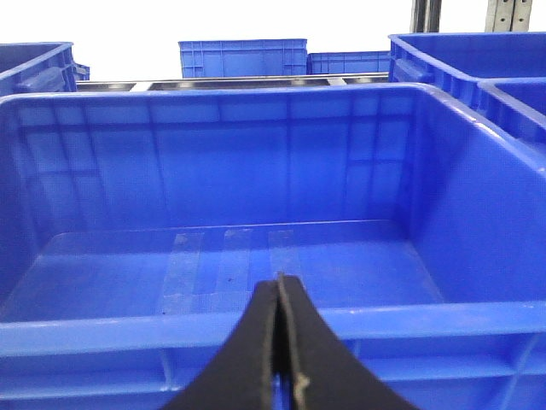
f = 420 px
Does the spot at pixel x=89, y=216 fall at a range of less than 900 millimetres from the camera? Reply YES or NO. YES
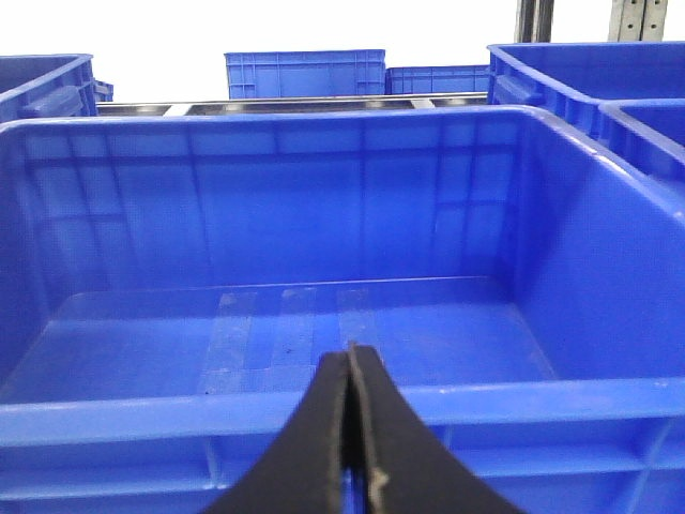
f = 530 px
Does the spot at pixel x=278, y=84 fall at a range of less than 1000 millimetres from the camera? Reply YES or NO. NO
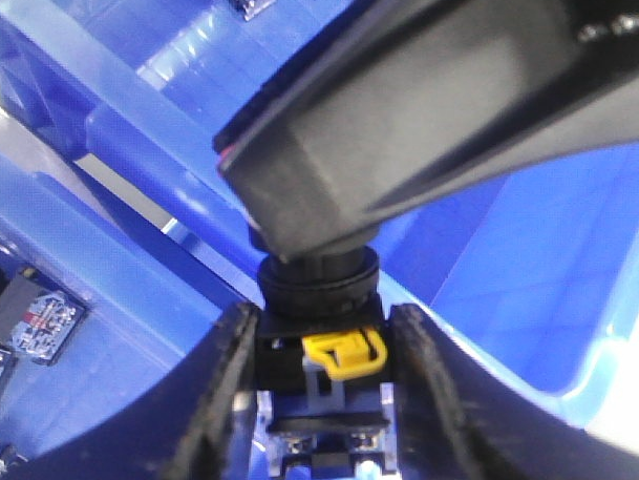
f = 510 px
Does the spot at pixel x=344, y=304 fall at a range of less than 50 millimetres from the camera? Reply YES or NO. NO
